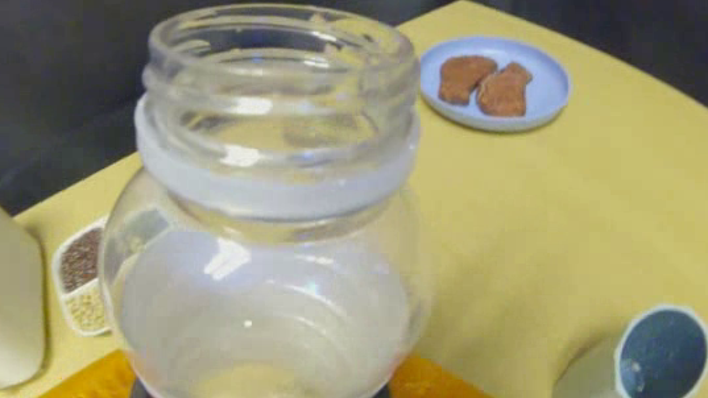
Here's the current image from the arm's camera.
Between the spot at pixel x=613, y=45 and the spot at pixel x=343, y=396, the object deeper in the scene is the spot at pixel x=613, y=45.
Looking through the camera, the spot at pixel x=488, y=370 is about 0.268m away.
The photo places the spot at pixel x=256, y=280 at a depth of 0.074m.
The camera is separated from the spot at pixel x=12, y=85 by 0.433m.
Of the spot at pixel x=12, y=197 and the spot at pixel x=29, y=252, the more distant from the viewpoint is the spot at pixel x=12, y=197.
